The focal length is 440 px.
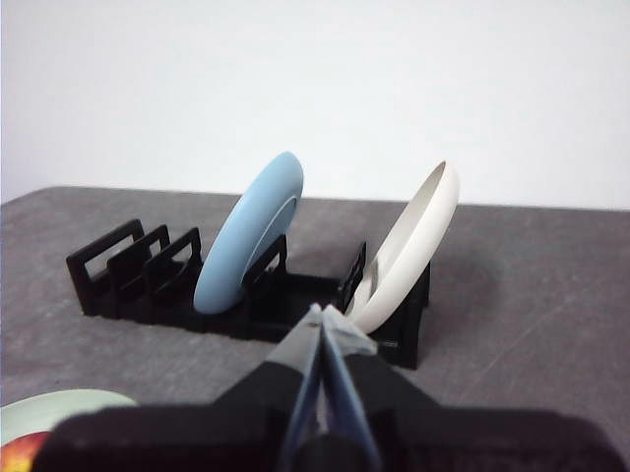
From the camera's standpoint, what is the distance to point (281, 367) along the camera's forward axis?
0.307 ft

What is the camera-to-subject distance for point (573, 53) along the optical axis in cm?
65.6

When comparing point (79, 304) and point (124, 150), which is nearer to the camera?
point (79, 304)

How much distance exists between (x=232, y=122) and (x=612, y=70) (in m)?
0.629

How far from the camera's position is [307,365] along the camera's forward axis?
0.317 feet

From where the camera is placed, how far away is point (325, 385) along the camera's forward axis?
11.3 cm

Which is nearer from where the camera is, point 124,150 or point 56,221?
point 56,221

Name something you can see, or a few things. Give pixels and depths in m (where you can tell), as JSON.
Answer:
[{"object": "rack", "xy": [128, 270], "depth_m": 0.538}, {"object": "blue plate", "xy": [247, 236], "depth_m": 0.404}, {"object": "beige plate", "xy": [413, 246], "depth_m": 0.353}, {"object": "apple", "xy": [21, 454]}]

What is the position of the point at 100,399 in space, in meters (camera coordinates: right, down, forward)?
(-0.194, 0.144, 0.389)

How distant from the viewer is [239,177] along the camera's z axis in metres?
0.893

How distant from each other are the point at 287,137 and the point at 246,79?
12.6 cm

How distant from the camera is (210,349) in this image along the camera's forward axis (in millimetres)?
470

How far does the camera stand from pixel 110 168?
0.969 metres

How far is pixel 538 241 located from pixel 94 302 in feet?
1.959

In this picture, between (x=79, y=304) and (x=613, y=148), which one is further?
(x=613, y=148)

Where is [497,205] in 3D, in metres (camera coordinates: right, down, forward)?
(0.301, -0.051, 0.768)

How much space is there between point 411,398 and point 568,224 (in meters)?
0.697

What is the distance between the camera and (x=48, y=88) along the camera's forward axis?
3.044ft
